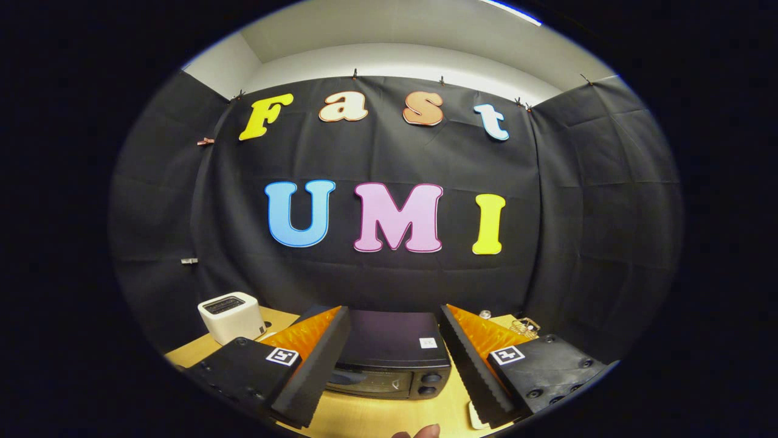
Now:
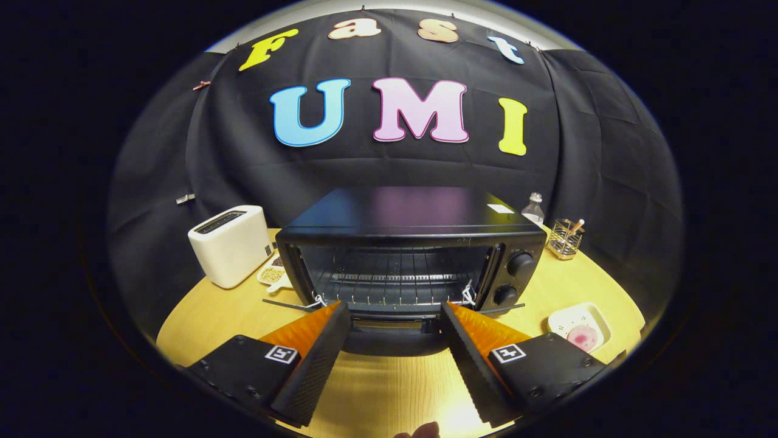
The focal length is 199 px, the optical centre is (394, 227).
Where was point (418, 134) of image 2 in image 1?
[394, 245]
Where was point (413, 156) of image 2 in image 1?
[389, 265]
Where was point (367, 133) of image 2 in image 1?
[349, 242]
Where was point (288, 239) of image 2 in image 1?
hidden
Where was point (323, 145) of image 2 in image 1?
[310, 248]
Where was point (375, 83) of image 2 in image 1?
[357, 188]
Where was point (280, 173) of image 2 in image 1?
[273, 265]
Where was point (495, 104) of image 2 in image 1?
[472, 204]
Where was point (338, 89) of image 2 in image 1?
[324, 192]
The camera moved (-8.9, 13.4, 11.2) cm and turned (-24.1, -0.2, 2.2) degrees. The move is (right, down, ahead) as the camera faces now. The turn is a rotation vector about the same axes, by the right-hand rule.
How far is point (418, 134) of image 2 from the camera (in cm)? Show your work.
Match in image 1: (394, 245)
Lens distortion: too large to triangulate
Depth by eye ≈ 65.0 cm
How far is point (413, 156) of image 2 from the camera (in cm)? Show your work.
Match in image 1: (389, 265)
Lens distortion: too large to triangulate
Depth by eye ≈ 68.9 cm
